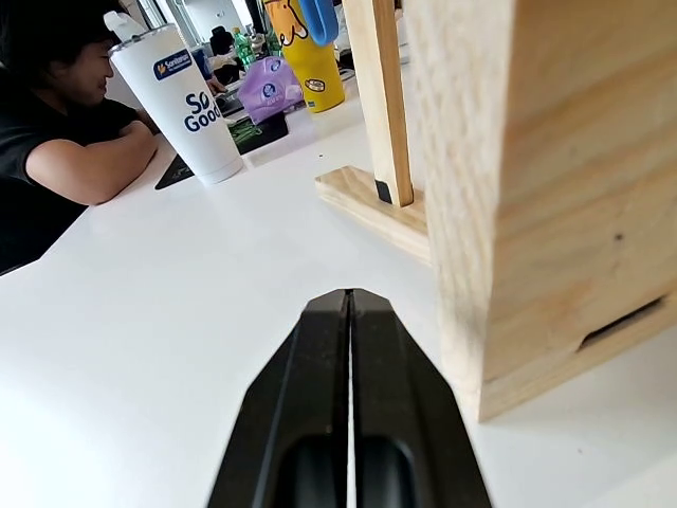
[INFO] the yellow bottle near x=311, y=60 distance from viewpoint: 0.502 meters
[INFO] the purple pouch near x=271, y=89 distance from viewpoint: 0.595 meters
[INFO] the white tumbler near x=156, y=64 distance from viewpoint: 0.358 meters
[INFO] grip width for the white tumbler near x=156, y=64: 0.077 meters
